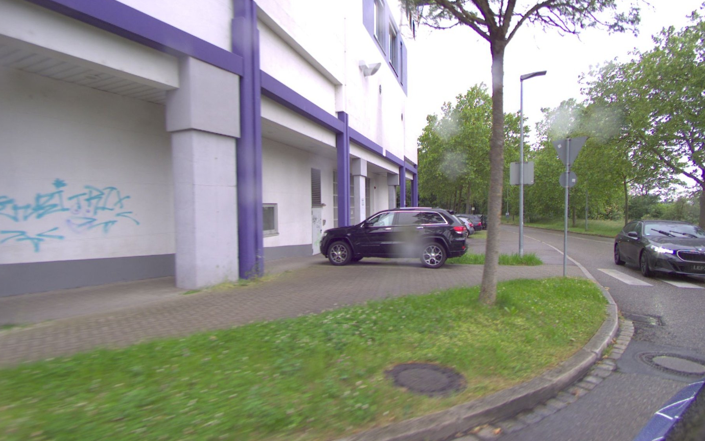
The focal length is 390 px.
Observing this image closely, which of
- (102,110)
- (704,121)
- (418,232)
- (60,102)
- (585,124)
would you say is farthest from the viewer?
(585,124)

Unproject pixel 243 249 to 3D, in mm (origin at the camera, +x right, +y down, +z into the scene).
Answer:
(-2446, 615, 8727)

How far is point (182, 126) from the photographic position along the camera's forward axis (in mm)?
7558

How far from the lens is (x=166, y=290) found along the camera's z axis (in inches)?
296

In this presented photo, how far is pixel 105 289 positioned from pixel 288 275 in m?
3.78

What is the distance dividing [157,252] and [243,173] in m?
2.83

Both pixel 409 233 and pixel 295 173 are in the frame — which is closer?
pixel 409 233

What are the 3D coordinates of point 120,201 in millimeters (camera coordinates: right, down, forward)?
(-4996, -398, 8419)

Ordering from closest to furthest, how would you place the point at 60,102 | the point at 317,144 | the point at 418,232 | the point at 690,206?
1. the point at 60,102
2. the point at 418,232
3. the point at 317,144
4. the point at 690,206

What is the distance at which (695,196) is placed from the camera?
7329 cm

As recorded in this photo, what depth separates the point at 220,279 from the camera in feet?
26.5

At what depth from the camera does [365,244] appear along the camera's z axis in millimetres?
11927

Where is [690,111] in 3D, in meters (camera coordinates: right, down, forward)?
(21.47, -6.66, 24.48)

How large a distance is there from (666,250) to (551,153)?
45089 millimetres

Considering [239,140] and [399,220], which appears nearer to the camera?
[239,140]

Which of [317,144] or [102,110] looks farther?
[317,144]

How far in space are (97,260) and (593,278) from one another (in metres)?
10.9

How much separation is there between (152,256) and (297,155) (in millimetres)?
8315

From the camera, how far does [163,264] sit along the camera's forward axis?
30.4 feet

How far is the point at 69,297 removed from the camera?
6.55 metres

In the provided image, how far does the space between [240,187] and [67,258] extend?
3511mm

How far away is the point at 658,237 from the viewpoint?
10.5m

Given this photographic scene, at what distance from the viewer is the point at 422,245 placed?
38.2 ft
